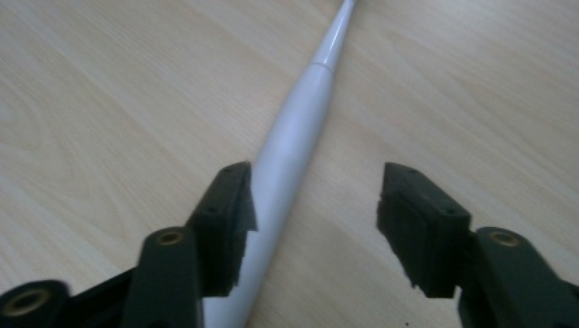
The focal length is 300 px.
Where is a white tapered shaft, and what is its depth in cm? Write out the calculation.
Location: (284, 156)
Endpoints: (259, 155), (303, 172)
Size in the image = √((303 − 259)² + (172 − 155)²) = 47 px
Physical size ≈ 2.5 cm
Distance from the camera = focal length × physical size / size in the image = 300 × 2.5 / 47 = 16.0 cm
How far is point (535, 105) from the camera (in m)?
0.175
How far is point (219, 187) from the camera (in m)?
0.082
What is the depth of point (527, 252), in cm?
6.2
